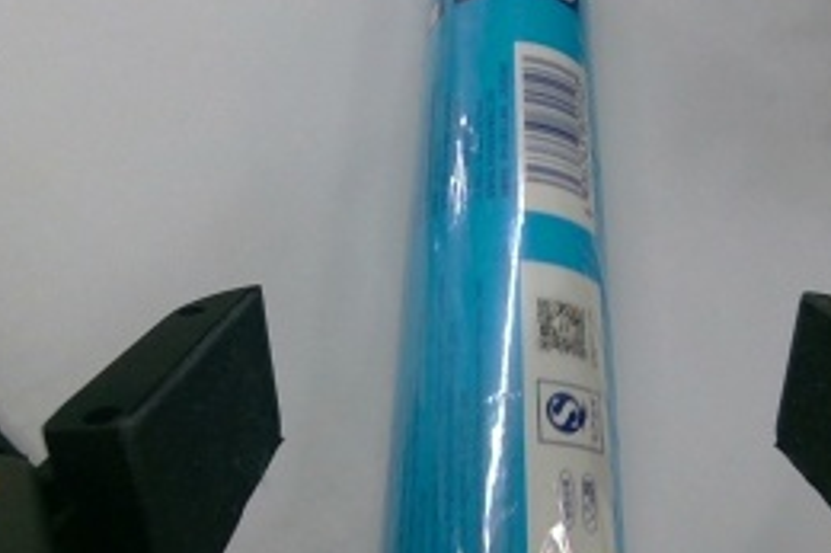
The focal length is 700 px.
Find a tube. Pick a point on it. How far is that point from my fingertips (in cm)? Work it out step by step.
Where the fingertips would meet: at (544, 361), depth ≈ 11.2 cm
Tube: at (509, 362), depth ≈ 16.6 cm
Forward = object depth − fingertip depth = 16.6 − 11.2 = 5.4 cm
Right of the fingertips ≈ -0.3 cm
Down from the fingertips ≈ 0.1 cm
Distance = √(forward² + right² + down²) = √(5.4² + (-0.3)² + 0.1²) = 5.4 cm
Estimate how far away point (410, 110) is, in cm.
26.8
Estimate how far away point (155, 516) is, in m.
0.072
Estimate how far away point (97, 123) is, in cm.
25.9
